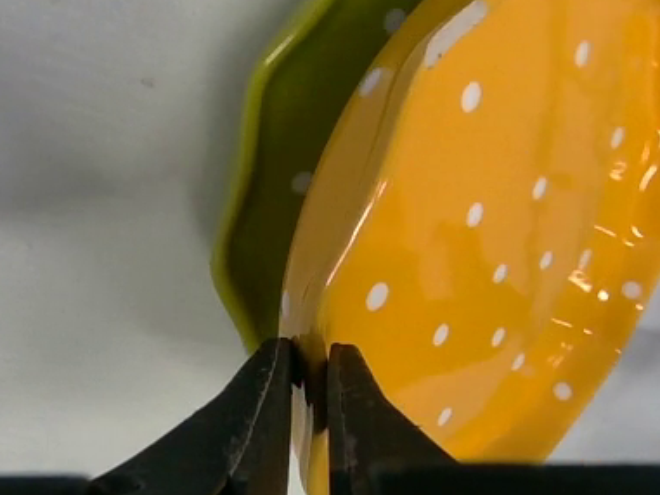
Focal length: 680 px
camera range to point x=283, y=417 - 0.125 m
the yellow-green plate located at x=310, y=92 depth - 0.186 m
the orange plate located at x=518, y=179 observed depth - 0.206 m
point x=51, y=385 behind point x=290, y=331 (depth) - 0.051 m
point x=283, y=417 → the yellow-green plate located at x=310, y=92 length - 0.095 m
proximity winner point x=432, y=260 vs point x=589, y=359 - point x=432, y=260
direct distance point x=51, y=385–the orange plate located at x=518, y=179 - 0.151 m
